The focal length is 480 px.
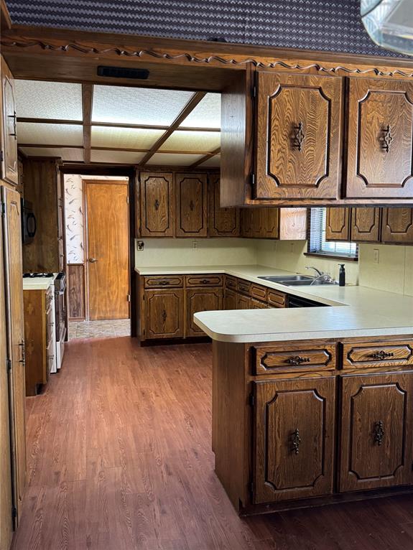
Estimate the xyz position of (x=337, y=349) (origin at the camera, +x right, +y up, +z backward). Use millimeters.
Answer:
(652, -371, -2417)

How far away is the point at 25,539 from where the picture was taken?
223cm

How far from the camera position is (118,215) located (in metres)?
7.64

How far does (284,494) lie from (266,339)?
31.4 inches

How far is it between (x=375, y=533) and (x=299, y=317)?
3.58 feet

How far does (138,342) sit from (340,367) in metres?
4.05

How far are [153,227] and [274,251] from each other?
156 cm

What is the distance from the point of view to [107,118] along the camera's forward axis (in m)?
3.41

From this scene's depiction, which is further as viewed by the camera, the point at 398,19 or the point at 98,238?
the point at 98,238

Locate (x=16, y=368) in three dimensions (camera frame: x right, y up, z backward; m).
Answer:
(-0.87, -0.43, -2.21)

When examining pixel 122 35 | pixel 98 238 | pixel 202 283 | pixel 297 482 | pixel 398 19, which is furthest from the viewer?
pixel 98 238

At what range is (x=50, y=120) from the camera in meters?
3.50

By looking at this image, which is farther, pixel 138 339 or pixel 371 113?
pixel 138 339

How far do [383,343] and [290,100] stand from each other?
4.24ft

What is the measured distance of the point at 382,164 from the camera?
248cm

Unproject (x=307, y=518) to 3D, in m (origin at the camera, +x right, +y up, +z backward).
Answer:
(0.50, -1.21, -2.41)

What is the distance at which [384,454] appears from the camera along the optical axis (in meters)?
2.52

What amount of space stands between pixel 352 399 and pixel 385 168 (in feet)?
3.91

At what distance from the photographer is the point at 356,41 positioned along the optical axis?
7.61 feet

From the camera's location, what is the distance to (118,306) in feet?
25.5

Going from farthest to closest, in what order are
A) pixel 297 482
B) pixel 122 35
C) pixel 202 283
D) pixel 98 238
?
pixel 98 238, pixel 202 283, pixel 297 482, pixel 122 35

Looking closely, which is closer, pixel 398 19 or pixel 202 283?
pixel 398 19

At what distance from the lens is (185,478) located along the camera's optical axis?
9.13 ft
